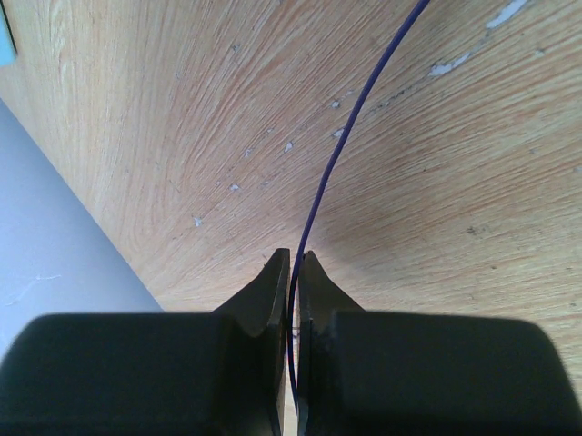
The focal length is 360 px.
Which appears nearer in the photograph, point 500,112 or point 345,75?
point 500,112

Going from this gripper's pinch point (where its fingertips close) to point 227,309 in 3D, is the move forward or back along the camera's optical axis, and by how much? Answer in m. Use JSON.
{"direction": "back", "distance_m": 0.065}

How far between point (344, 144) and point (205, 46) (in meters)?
0.070

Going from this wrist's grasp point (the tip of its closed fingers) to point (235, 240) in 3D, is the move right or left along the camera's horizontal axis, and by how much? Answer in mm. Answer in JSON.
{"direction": "left", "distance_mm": 26}

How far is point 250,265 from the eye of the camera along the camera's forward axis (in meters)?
0.215

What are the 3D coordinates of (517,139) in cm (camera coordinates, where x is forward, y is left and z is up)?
(8.0, -5.2, 1.8)

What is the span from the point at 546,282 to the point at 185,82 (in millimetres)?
153

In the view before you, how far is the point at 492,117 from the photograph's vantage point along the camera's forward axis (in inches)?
3.21

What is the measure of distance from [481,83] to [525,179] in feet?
0.082

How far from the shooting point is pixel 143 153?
0.234 metres

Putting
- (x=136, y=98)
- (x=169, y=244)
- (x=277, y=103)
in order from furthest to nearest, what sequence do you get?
(x=169, y=244) > (x=136, y=98) > (x=277, y=103)

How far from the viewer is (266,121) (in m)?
0.135

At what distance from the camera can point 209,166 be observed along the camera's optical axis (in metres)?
0.184

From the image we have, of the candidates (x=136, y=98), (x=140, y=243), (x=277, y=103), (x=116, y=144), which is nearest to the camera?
(x=277, y=103)

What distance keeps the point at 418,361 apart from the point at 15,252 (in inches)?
22.09

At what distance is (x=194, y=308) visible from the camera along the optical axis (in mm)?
361

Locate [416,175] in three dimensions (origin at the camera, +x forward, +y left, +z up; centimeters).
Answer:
(10.4, -3.7, 1.3)

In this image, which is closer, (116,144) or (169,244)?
(116,144)

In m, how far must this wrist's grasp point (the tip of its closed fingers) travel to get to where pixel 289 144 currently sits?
0.049

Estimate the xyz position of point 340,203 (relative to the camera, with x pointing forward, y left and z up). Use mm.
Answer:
(132, -18, 6)

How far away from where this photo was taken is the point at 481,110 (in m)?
0.082

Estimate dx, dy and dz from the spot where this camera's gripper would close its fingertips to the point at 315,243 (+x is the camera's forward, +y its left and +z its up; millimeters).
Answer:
(7, -17, 7)

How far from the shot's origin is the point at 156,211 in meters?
0.276

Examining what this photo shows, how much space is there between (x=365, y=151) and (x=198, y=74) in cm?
8.2

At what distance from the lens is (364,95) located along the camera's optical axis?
99mm

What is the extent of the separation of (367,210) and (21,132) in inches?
21.97

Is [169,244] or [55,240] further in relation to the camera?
[55,240]
